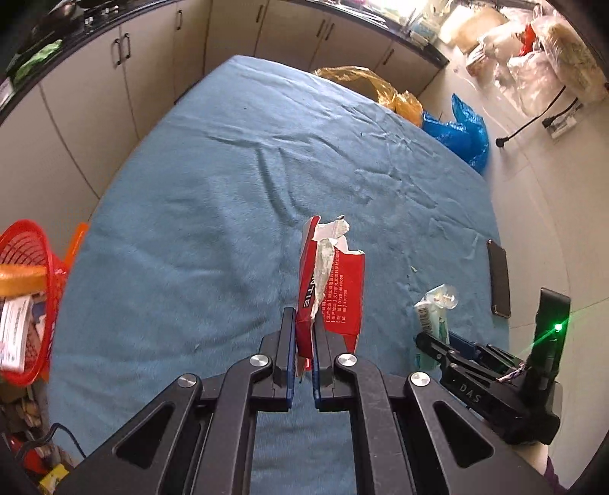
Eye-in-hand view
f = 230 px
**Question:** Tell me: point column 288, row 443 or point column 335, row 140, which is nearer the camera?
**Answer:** Point column 288, row 443

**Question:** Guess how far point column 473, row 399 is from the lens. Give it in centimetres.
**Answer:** 11.1 cm

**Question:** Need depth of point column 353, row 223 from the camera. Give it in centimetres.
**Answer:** 27.5 cm

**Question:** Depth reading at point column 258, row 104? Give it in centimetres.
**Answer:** 29.9 cm

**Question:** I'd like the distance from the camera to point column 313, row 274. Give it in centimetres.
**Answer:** 10.5 cm

